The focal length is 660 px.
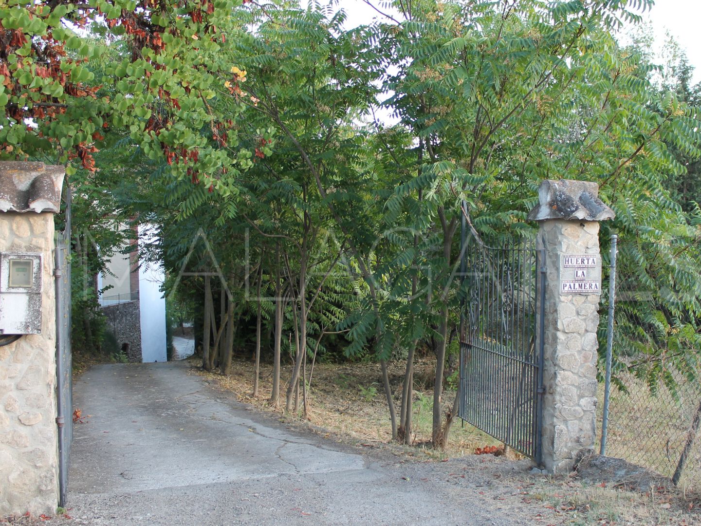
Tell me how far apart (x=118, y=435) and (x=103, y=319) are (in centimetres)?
1542

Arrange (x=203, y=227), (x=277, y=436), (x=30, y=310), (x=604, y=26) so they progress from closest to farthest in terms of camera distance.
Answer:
(x=30, y=310) → (x=604, y=26) → (x=277, y=436) → (x=203, y=227)

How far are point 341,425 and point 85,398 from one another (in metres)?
5.21

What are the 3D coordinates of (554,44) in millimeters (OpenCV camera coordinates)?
(2258, -2415, 7236)

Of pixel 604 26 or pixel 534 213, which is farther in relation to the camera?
pixel 604 26

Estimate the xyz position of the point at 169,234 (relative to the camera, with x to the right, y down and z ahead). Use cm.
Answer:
(-352, -56, 1317)

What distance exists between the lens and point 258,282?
51.6 feet

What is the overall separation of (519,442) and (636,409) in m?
5.72

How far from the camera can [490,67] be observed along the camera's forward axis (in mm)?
7026

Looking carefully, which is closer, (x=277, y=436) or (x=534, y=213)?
(x=534, y=213)

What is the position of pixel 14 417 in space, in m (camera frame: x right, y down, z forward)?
(-2.56, 1.18, 5.25)

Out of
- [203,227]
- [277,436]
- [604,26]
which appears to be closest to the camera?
[604,26]

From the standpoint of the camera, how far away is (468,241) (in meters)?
7.72

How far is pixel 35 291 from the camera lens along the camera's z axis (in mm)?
5207

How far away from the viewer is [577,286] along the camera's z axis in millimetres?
6048

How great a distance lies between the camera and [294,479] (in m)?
6.56

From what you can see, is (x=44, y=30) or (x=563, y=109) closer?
(x=44, y=30)

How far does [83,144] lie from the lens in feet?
23.7

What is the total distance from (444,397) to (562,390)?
9.39 m

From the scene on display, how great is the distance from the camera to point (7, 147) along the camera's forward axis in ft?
22.1

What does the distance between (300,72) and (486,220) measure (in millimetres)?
3283

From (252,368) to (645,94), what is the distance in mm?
14697

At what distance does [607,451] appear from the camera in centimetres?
718
